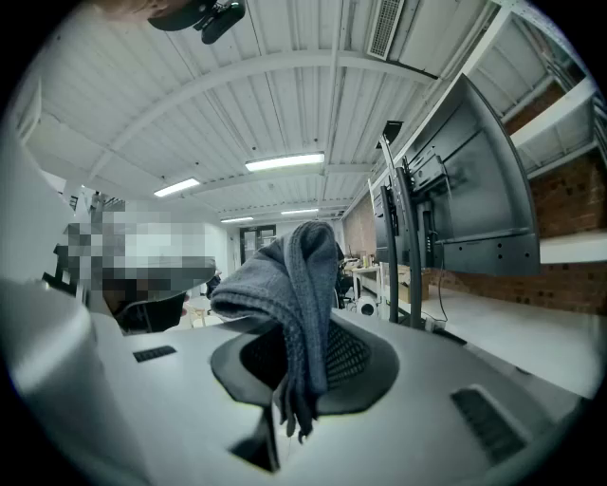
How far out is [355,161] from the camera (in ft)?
8.674

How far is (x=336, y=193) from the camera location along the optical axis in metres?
4.239

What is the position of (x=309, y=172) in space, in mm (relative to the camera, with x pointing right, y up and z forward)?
(45, 1354, 2729)

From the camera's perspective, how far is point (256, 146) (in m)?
2.002

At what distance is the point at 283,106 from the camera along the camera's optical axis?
1.352m

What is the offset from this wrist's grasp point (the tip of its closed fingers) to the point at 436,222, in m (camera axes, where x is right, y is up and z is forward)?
(0.560, 0.125, 0.381)

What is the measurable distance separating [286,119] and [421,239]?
2.038m

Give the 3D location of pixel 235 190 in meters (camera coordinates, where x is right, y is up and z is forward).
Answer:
(-1.842, 1.261, 3.346)

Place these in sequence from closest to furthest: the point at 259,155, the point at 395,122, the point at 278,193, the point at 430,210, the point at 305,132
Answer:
the point at 430,210, the point at 395,122, the point at 305,132, the point at 259,155, the point at 278,193

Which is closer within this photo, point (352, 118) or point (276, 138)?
point (352, 118)

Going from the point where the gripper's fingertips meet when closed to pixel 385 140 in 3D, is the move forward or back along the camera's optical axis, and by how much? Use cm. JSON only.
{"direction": "forward", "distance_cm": 57.2}

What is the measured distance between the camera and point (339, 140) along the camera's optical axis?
80.36 inches

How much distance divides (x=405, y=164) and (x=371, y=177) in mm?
2492

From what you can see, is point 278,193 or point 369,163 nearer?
point 369,163

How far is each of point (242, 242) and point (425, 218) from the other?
5117 millimetres

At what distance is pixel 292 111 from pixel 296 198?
299.0 cm

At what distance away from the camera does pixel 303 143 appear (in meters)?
2.072

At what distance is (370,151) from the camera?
2.294 m

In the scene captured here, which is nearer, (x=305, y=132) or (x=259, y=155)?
(x=305, y=132)

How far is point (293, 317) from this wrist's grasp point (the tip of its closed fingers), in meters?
0.030

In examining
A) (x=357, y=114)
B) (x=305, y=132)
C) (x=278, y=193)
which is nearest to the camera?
(x=357, y=114)

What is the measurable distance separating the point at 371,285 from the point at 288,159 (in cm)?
335.7

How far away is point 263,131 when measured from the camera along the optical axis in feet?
5.619

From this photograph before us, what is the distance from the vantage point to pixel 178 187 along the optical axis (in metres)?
2.065

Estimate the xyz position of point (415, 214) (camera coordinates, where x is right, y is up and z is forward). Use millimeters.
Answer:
(524, 118, 590)

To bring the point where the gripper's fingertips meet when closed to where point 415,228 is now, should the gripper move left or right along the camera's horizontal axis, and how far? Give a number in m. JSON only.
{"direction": "right", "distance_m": 0.480}

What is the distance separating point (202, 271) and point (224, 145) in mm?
2553
